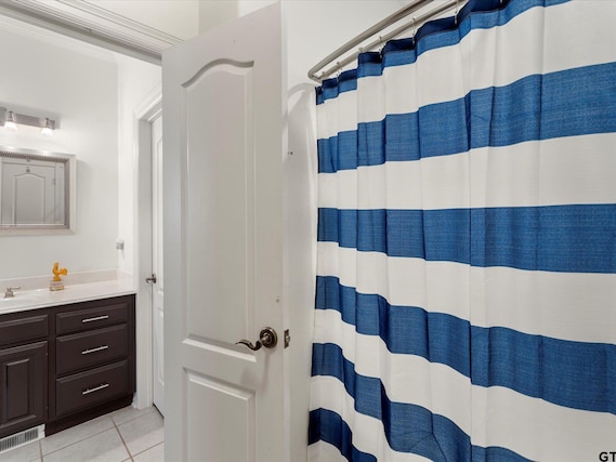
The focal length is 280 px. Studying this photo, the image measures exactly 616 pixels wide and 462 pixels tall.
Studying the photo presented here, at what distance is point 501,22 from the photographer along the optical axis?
705 millimetres

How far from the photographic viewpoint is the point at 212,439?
3.49 feet

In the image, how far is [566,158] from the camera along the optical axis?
2.02 feet

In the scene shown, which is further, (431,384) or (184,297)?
(184,297)

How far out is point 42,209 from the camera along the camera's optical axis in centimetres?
226

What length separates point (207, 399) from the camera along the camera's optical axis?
1085mm

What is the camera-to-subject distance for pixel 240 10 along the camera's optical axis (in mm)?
1332

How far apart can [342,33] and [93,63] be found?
2.50 meters

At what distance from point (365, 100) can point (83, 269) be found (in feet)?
8.95

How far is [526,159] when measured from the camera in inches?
26.3

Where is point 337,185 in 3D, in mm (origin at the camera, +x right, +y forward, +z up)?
(121, 1168, 188)

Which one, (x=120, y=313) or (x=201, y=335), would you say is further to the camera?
(x=120, y=313)

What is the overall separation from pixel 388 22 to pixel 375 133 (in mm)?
338

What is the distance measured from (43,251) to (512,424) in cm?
308

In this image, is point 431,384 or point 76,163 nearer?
point 431,384

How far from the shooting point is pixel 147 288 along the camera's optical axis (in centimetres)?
225

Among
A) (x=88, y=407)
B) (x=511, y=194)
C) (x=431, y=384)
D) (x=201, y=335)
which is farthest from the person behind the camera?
(x=88, y=407)

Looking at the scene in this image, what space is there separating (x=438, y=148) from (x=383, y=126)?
0.74ft

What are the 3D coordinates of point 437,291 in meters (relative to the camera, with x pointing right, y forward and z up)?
(0.39, 0.85, -0.18)

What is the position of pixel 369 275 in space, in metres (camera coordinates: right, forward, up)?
(0.22, 1.03, -0.16)

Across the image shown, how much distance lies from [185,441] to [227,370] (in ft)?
1.45

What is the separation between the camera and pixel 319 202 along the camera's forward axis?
4.10 feet

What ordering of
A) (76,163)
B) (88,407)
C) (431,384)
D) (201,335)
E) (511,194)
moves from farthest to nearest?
(76,163) > (88,407) > (201,335) > (431,384) > (511,194)
